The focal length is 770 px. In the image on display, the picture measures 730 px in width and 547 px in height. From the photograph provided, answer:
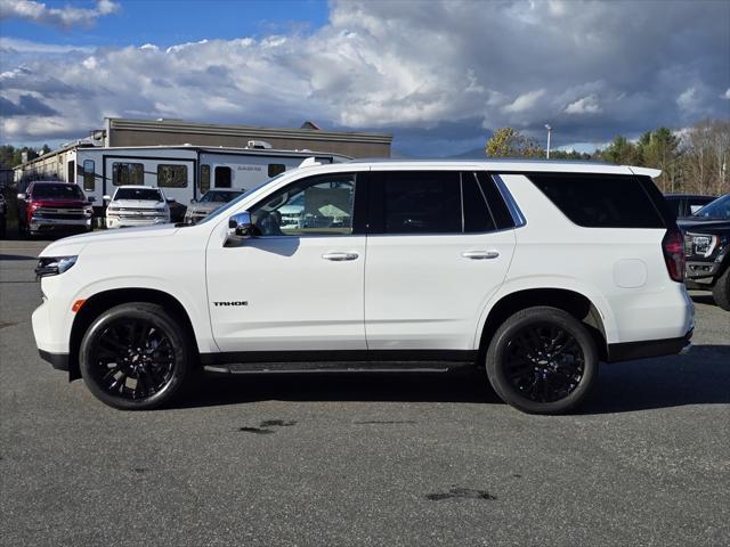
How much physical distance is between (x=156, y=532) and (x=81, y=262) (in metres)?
2.59

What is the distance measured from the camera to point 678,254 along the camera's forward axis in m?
5.84

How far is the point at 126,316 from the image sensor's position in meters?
5.72

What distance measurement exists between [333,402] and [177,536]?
2.55 meters

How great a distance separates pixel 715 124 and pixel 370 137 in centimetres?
2946

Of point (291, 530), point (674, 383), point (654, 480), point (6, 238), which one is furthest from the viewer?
point (6, 238)

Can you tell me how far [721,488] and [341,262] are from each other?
2.86 meters

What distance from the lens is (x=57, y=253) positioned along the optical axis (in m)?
5.77

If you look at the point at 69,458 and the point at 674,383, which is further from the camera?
the point at 674,383

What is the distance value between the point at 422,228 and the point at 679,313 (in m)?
2.05

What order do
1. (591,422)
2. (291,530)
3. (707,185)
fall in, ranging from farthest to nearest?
(707,185) > (591,422) > (291,530)

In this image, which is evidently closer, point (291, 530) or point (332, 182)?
point (291, 530)

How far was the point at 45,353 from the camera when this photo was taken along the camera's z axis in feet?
19.2

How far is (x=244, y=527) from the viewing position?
3852 millimetres

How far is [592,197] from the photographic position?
591 centimetres

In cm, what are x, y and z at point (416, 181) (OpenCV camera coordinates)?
(40, -70, 589)

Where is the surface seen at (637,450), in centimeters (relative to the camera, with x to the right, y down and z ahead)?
(180, 117, 509)

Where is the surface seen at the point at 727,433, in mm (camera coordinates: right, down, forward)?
(2576, 1140, 5477)

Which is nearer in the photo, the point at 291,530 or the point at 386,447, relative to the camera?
the point at 291,530

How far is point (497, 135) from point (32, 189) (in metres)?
33.9

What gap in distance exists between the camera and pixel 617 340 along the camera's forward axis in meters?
5.80

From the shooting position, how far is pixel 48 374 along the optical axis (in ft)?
23.0

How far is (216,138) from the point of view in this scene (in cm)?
3872
